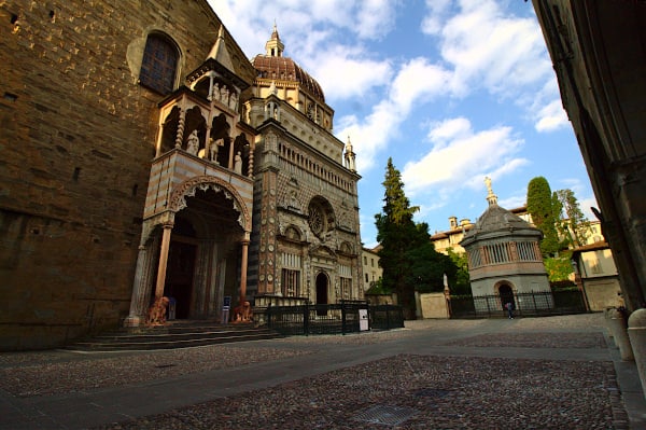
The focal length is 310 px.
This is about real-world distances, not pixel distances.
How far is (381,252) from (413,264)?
344 centimetres

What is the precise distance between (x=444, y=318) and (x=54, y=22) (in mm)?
28952

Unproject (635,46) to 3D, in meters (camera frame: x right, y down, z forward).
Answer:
(4.58, -2.46, 4.51)

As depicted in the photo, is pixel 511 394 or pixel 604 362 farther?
pixel 604 362

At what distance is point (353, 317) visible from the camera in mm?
14148

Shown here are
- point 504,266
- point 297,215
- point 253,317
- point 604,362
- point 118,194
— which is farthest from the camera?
point 504,266

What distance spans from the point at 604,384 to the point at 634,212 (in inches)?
116

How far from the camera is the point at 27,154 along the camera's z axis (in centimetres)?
1027

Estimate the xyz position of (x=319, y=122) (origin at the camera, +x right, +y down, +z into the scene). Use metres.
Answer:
(-0.34, -8.45, 28.12)

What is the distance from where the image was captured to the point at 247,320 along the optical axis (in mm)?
13797

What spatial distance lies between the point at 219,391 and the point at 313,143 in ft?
76.0

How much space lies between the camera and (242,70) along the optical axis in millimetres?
21516

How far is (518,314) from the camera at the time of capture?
78.6 feet

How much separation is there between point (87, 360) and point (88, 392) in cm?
422

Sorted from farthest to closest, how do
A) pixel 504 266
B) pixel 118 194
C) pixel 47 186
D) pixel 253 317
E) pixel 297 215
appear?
pixel 504 266
pixel 297 215
pixel 253 317
pixel 118 194
pixel 47 186

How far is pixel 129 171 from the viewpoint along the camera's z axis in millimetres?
13078

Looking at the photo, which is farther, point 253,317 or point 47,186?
point 253,317

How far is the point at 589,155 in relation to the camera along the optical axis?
7.50m

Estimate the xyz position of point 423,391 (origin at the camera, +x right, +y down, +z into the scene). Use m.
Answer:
(1.06, 1.87, 3.26)

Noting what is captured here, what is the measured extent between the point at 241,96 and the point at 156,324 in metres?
16.5

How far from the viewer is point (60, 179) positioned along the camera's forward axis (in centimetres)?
1096

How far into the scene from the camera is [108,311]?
37.9ft

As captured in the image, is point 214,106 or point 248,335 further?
point 214,106
